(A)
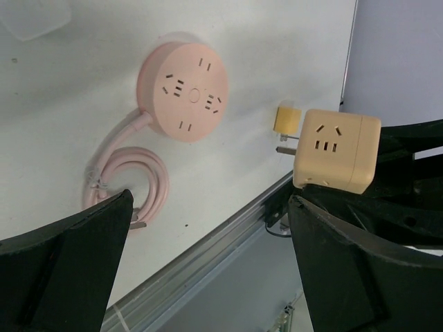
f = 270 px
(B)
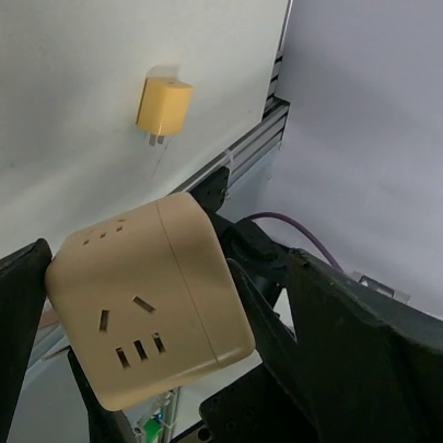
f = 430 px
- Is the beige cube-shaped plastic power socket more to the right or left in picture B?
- Left
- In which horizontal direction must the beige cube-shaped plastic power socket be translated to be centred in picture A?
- Left
